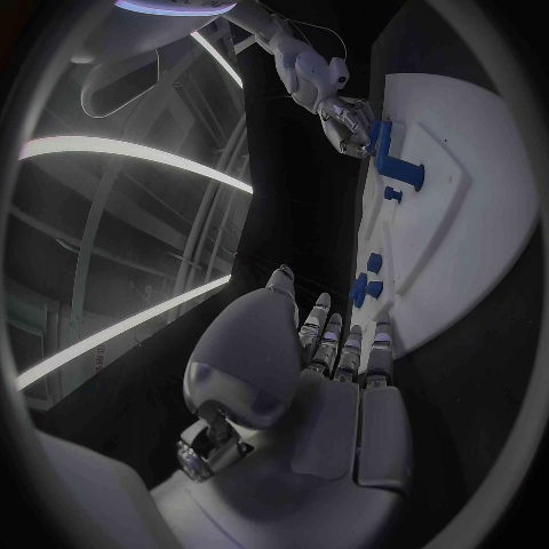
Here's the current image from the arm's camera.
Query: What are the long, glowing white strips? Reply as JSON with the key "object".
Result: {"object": "lights"}
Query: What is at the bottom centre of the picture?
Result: A robot hand.
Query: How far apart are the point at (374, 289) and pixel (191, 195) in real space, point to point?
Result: roughly 275.6 cm
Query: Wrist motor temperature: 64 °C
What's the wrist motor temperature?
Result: 64 °C
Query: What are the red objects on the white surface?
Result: They're blue, not red: small blocky parts.
